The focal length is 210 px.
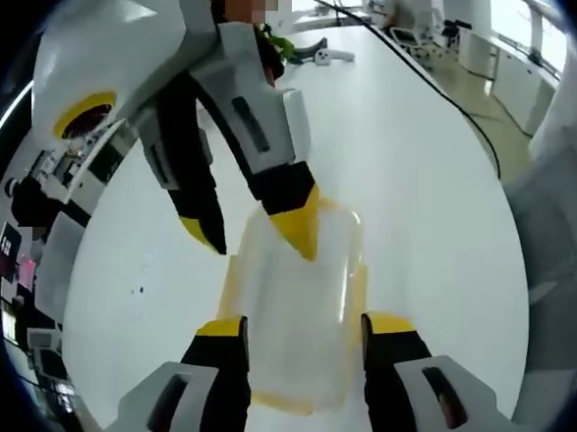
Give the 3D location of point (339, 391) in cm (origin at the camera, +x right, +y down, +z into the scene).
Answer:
(4.7, 17.6, 14.9)

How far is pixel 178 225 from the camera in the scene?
335 millimetres

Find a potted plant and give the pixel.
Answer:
(279,46)

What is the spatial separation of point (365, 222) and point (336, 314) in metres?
0.114

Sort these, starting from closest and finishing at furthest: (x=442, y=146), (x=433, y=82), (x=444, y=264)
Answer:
(x=444, y=264) → (x=442, y=146) → (x=433, y=82)

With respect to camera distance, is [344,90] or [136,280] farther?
[344,90]

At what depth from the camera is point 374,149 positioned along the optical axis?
296 millimetres

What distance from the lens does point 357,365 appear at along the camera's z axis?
160mm

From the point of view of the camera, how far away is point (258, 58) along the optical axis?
60 millimetres

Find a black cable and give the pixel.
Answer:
(432, 84)

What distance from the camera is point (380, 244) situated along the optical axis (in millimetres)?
219

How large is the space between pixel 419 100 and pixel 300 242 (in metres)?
0.445

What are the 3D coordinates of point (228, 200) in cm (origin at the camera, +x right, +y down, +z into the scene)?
(-9.6, -2.5, 32.6)

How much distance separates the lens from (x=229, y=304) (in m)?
0.233

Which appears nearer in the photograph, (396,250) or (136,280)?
(396,250)

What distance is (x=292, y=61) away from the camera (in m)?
0.611

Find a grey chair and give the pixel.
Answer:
(565, 239)

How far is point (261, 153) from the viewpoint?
83 mm

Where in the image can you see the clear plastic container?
[297, 307]

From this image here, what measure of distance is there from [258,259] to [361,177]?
0.178 meters

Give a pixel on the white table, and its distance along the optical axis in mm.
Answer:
[416,181], 246 mm

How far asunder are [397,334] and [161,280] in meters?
0.337
